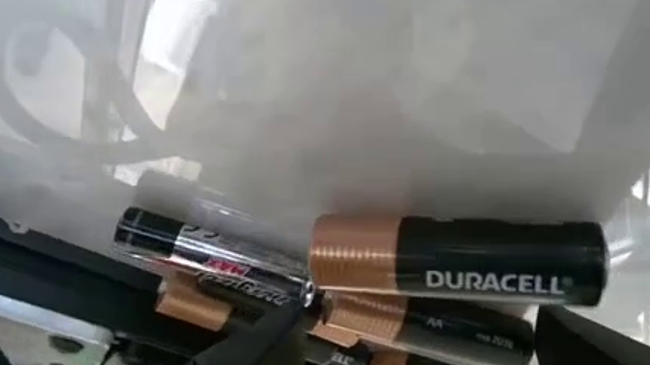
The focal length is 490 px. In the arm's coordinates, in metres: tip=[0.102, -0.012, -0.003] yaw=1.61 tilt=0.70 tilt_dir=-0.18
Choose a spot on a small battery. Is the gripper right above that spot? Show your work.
Small battery: pixel (404, 256)
Where the gripper would land: (412, 319)
Gap right in the picture ≈ -0.004 m
Gap up in the picture ≈ 0.026 m
Picture right, in the arm's axes = (cos(yaw), sin(yaw)) = (cos(1.61), sin(1.61)) = (-0.039, 0.999)
Picture up, in the arm's axes = (-sin(yaw), cos(yaw)) = (-0.999, -0.039)
Move = gap right · picture right + gap up · picture up = -0.004 · (-0.039, 0.999) + 0.026 · (-0.999, -0.039) = (-0.026, -0.005) m
New position = tip + move = (0.102, -0.012) + (-0.026, -0.005) = (0.076, -0.017) m
Distance to move = √((-0.026)² + (-0.005)²) = 0.026 m
Lined up (within 0.02 m)? 0.026 ≥ 0.02, so no
